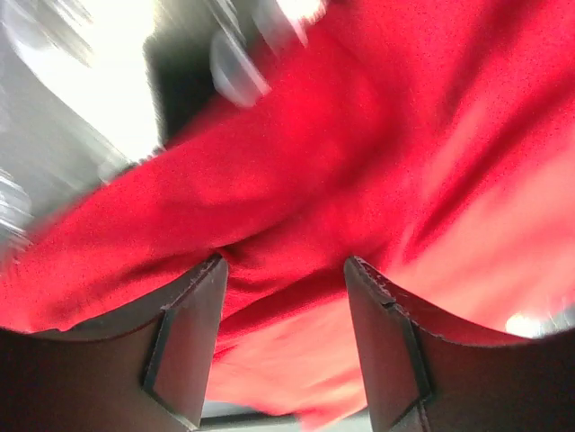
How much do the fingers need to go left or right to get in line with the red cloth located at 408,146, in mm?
43 mm to the right.
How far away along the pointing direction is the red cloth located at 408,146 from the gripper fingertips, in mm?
16 mm.
